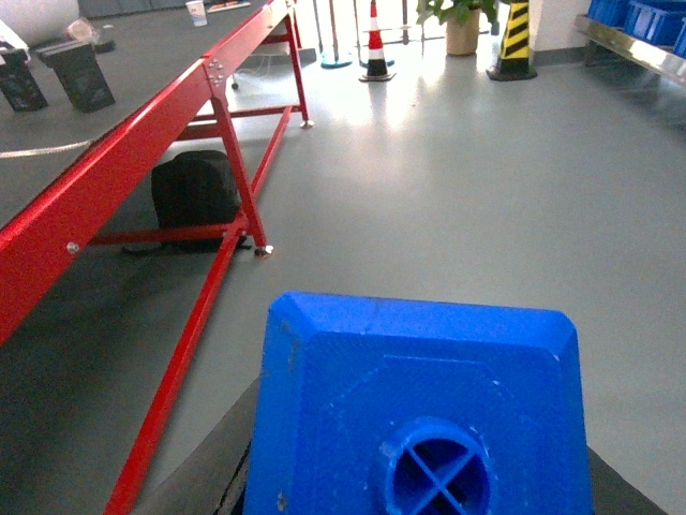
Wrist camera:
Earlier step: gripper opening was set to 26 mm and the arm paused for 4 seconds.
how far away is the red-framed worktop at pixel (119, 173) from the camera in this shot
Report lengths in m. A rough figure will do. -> 0.85 metres
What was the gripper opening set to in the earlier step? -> 26 mm
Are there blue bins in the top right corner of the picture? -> Yes, there are.
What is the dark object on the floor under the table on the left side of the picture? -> It looks like a black bag.
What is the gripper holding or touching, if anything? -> It appears to be holding a blue plastic object with a round opening that has a cross inside.
